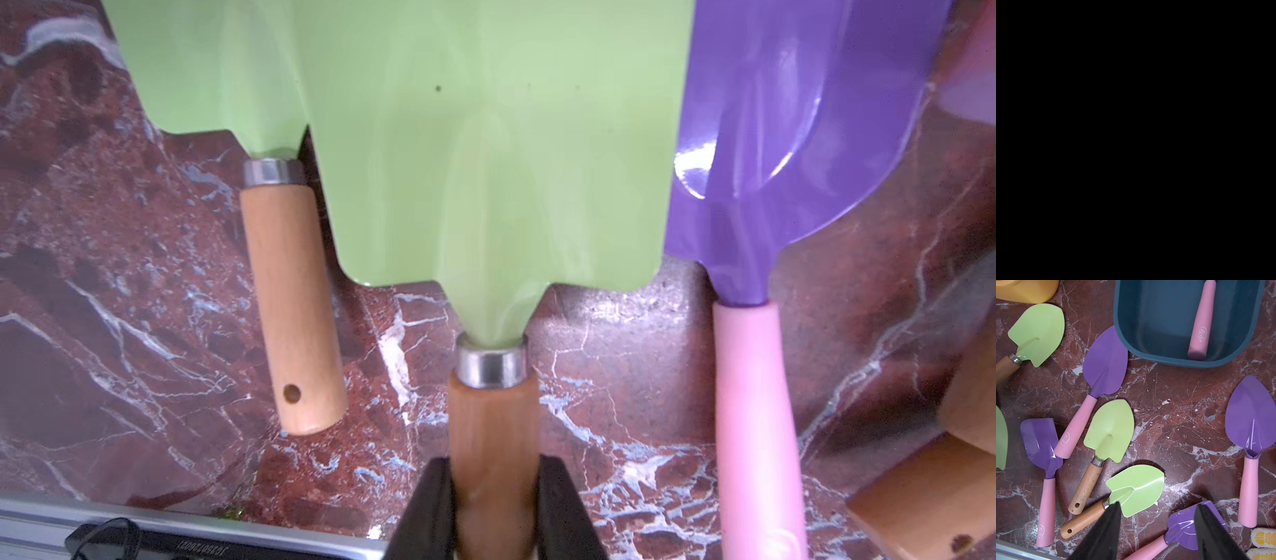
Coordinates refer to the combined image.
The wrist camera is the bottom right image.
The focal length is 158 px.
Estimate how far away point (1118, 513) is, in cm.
9.2
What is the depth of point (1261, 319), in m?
0.23
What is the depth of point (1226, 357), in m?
0.18
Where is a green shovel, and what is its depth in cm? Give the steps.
Pixel: (1136, 488)
Edges: (1070, 519), (1163, 475)
Span in pixels = sqrt((1163 - 1070)**2 + (519 - 475)**2) = 103 px
True span ~ 17.4 cm
Distance = focal length * true span / span in pixels = 158 * 17.4 / 103 = 26.7 cm
